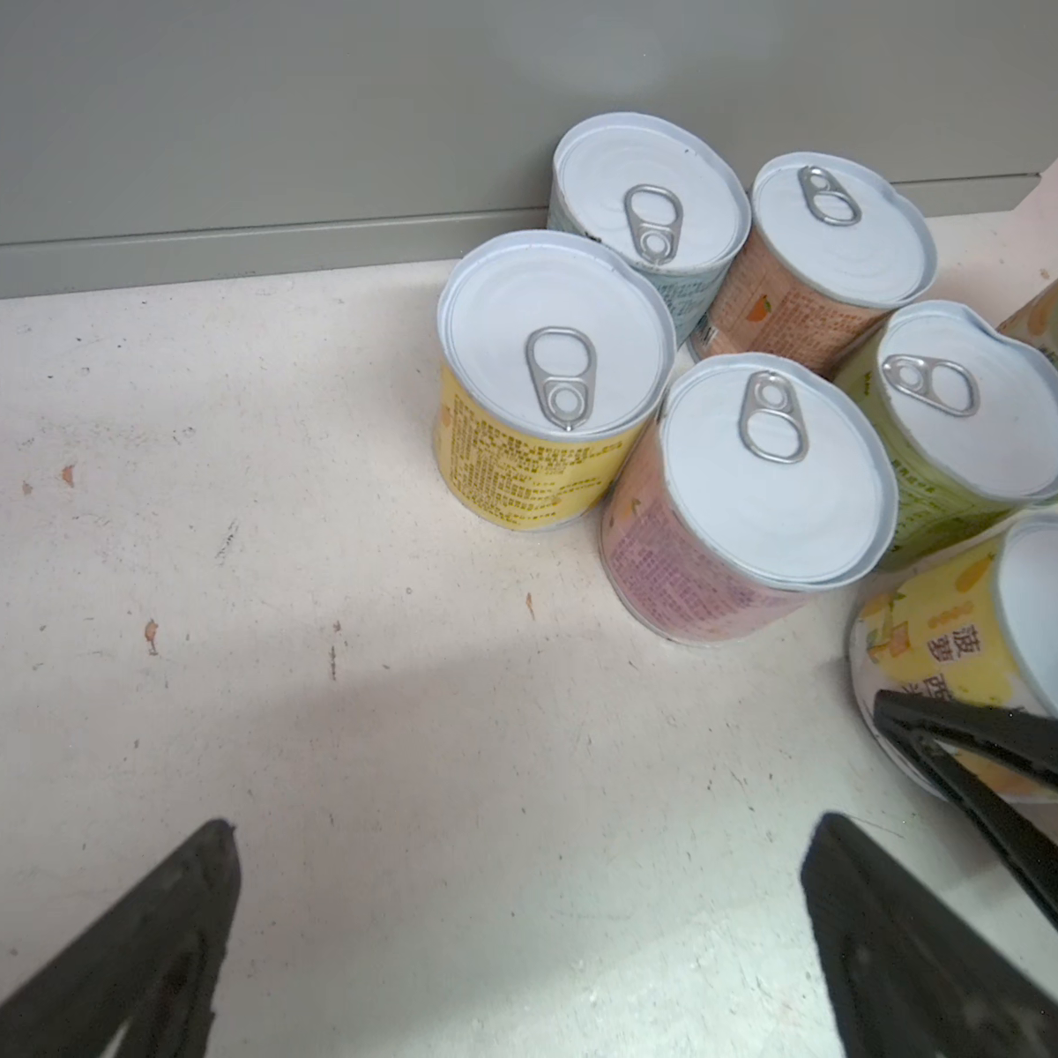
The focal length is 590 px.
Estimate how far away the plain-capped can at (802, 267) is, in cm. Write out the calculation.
Real size ≈ 5.9 cm
Edges: (745, 246), (902, 306)
Size in the image = √((902 − 745)² + (306 − 246)²) = 168 px
Depth = focal length × real size / size in the image = 590 × 5.9 / 168 = 20.7 cm
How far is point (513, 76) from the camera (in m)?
0.209
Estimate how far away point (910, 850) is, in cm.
19.8
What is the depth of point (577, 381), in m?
0.176
